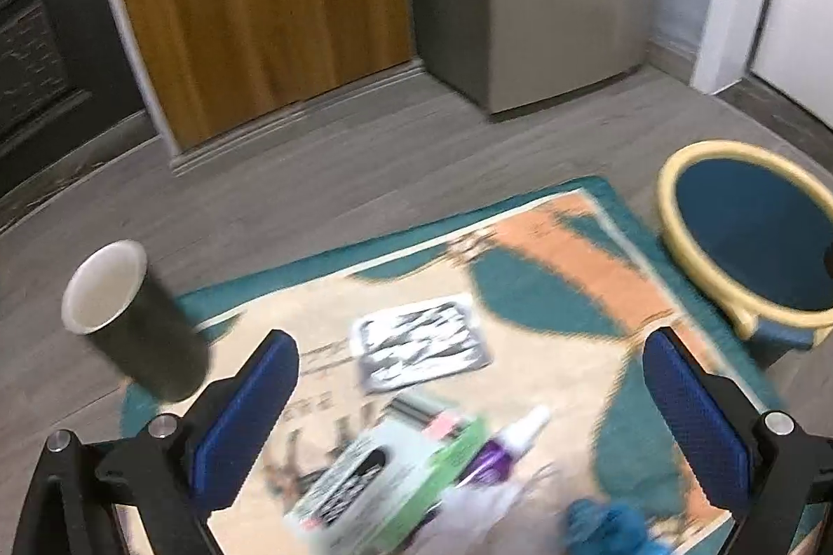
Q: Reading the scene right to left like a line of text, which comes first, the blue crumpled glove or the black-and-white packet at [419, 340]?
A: The blue crumpled glove
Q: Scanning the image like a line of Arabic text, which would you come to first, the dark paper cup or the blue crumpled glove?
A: The blue crumpled glove
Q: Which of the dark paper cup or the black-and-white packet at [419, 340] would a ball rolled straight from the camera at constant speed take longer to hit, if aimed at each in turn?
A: The black-and-white packet
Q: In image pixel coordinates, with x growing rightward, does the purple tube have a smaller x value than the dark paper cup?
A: No
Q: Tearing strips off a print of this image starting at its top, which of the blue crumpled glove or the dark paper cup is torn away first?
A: The dark paper cup
